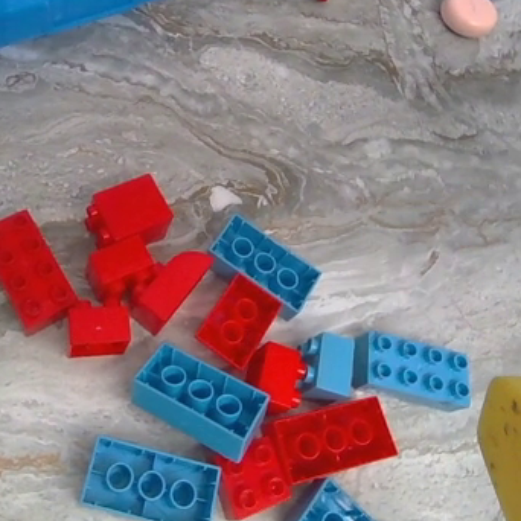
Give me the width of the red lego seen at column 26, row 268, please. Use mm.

32 mm

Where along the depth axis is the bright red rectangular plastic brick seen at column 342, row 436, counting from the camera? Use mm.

317 mm

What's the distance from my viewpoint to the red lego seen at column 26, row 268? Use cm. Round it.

33 cm

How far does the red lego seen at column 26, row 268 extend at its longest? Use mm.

66 mm

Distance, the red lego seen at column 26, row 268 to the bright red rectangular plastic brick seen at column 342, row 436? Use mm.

193 mm

